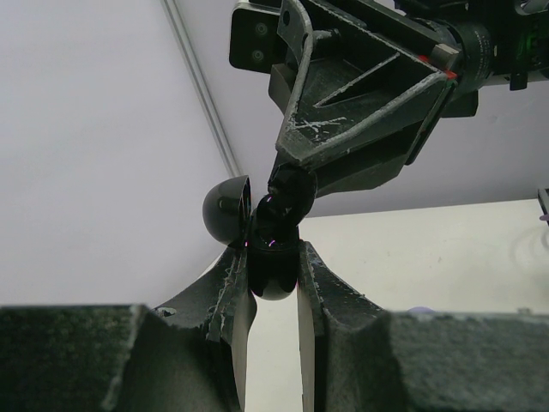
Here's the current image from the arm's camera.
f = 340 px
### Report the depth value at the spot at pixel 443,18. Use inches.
8.5 inches

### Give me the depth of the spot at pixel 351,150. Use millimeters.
130 millimeters

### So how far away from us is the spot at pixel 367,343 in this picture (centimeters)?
3.9 centimeters

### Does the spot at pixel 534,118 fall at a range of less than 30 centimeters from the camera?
no

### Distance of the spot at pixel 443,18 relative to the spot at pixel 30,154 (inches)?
24.2 inches

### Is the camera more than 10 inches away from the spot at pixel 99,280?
yes

